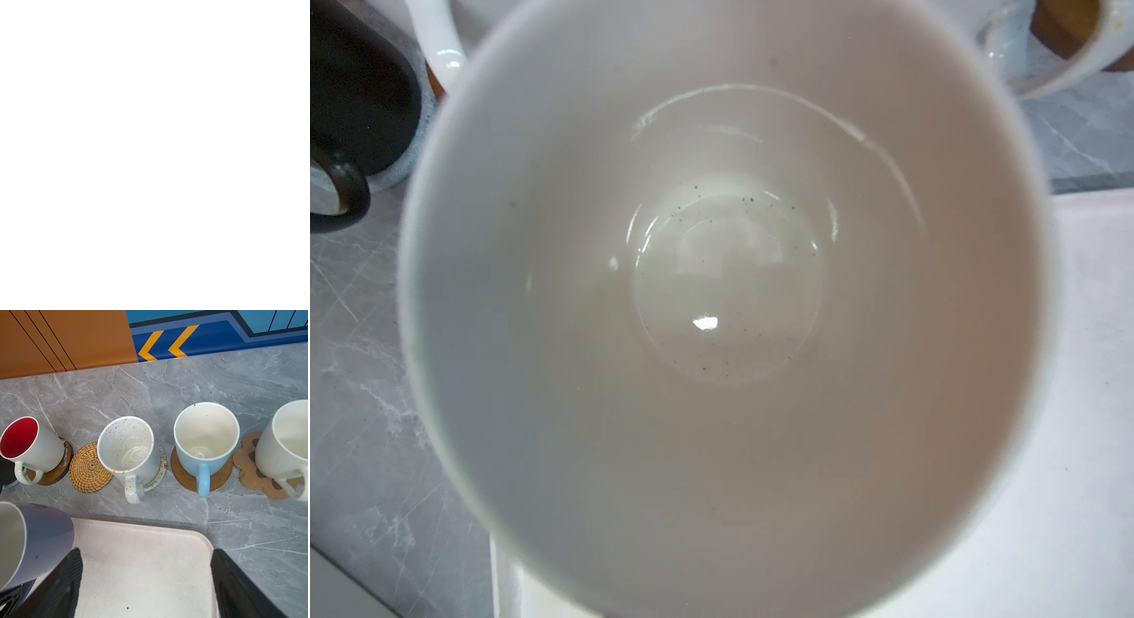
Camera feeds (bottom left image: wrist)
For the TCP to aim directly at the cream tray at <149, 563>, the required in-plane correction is 0 cm to the right and 18 cm down.
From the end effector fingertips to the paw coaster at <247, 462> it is 28 cm.
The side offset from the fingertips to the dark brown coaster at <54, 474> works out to 20 cm to the left.
